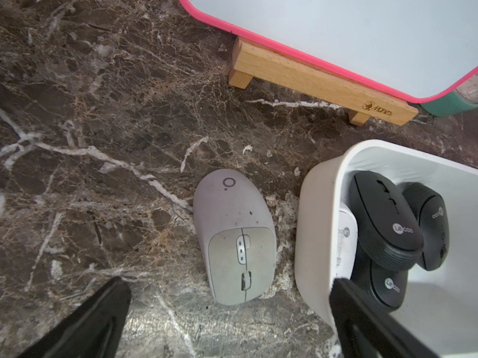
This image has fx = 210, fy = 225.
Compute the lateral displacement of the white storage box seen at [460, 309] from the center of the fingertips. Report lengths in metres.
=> Taken left-right from the claw, the white storage box seen at [460, 309] is located 0.270 metres to the right.
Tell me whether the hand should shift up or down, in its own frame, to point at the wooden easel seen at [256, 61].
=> In the gripper's frame, pointing straight at the wooden easel seen at [256, 61] requires the gripper to move up.
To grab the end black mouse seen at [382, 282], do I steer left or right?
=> Aligning the TCP with the end black mouse seen at [382, 282] requires a shift to the right.
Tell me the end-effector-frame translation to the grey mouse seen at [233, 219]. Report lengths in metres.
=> Measured from the fingertips in the tool frame, the grey mouse seen at [233, 219] lies 0.003 metres to the right, 0.021 metres down and 0.070 metres forward.
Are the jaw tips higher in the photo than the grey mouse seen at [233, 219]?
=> No.
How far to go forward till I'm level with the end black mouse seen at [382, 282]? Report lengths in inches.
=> Along the gripper's pointing direction, the end black mouse seen at [382, 282] lies ahead of the fingertips by 3.0 inches.
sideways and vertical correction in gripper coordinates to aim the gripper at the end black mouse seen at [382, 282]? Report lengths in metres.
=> To center the end black mouse seen at [382, 282] on the tool axis, the gripper moves 0.149 metres to the right and 0.101 metres down.
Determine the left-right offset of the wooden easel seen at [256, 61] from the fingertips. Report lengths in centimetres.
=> The sideways correction needed to align the end effector with the wooden easel seen at [256, 61] is 2.1 centimetres to the right.
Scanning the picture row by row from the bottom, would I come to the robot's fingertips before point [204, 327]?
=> No.
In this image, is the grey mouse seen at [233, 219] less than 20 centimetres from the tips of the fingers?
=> yes
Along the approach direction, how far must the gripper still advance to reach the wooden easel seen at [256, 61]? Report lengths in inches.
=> Along the tool axis, the wooden easel seen at [256, 61] sits beyond the tool tip by 4.7 inches.
